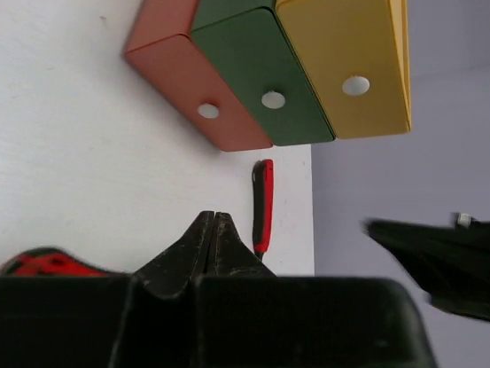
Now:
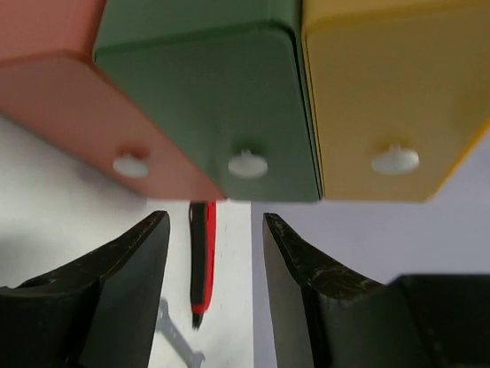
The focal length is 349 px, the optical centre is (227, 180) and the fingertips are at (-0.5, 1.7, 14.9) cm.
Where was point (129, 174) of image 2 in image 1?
[207, 115]
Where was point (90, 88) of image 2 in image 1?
[189, 53]
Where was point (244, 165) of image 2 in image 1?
[270, 98]
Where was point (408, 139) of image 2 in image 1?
[360, 70]
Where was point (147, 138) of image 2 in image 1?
[217, 87]
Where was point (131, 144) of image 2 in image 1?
[209, 93]
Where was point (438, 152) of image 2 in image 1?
[381, 77]
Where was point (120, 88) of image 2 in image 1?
[202, 51]
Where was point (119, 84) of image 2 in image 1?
[202, 49]
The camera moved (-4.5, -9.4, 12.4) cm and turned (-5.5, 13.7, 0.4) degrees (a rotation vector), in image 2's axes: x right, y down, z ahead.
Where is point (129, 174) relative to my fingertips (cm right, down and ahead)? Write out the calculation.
Same point in image 1: (207, 115)
Lens distortion: small
Corrected for the turn = (207, 115) rotated by (5.5, -13.7, -0.4) degrees = (118, 76)
Shift in y = 76 - 174 = -98 px
Pixels from centre = 76 - 180 = -104 px
Depth = (focal length * move down - pixels from centre * move ahead) / shift = (349 * (-9.4) - (-104) * 12.4) / (-98) = (-3280.6 - (-1289.6)) / (-98) = -1991 / (-98) = 20.3 cm
Right of the camera = (x - centre x) * depth / focal length = (129 - 227) * 20.3 / 349 = -5.7 cm
Down from the camera = (y - centre y) * depth / focal length = (174 - 180) * 20.3 / 349 = -0.3 cm
Offset = (right, down, depth) - fingertips = (-5.7, -0.3, 20.3) - (-0.5, 1.7, 14.9) = (-5.2, -2.0, 5.4) cm
Between the fingers? no
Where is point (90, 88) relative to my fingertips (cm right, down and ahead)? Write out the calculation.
Same point in image 1: (189, 53)
Lens distortion: small
Corrected for the turn = (189, 53) rotated by (5.5, -13.7, -0.4) degrees = (96, 5)
Shift in y = 5 - 88 = -83 px
Pixels from centre = 5 - 180 = -175 px
Depth = (focal length * move down - pixels from centre * move ahead) / shift = (349 * (-9.4) - (-175) * 12.4) / (-83) = (-3280.6 - (-2170)) / (-83) = -1110.6 / (-83) = 13.4 cm
Right of the camera = (x - centre x) * depth / focal length = (90 - 227) * 13.4 / 349 = -5.3 cm
Down from the camera = (y - centre y) * depth / focal length = (88 - 180) * 13.4 / 349 = -3.5 cm
Offset = (right, down, depth) - fingertips = (-5.3, -3.5, 13.4) - (-0.5, 1.7, 14.9) = (-4.8, -5.2, -1.5) cm
Between the fingers? no
